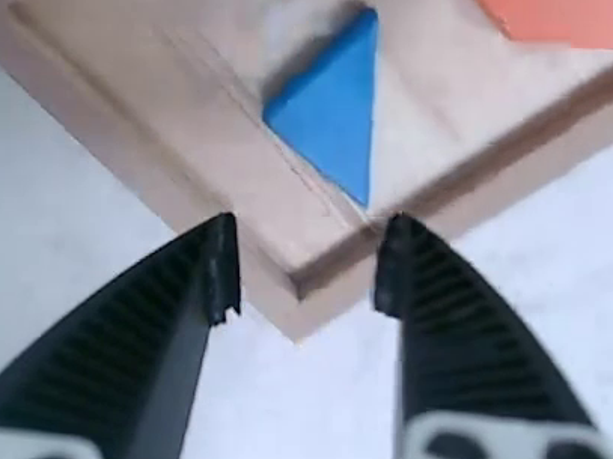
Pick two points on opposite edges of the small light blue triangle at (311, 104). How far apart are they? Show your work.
Real size: about 2.6 cm
Edges: (266, 102), (373, 108)
Size in the image = sqrt((373 - 266)^2 + (108 - 102)^2) = 107 px
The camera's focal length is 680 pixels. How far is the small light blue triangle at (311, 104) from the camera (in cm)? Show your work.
Distance = focal length * real size / size in the image = 680 * 2.6 / 107 = 16.5 cm
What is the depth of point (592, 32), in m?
0.158
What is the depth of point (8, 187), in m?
0.181
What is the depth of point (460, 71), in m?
0.168
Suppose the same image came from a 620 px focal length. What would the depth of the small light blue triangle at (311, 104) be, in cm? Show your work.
Distance = focal length * real size / size in the image = 620 * 2.6 / 107 = 15.1 cm
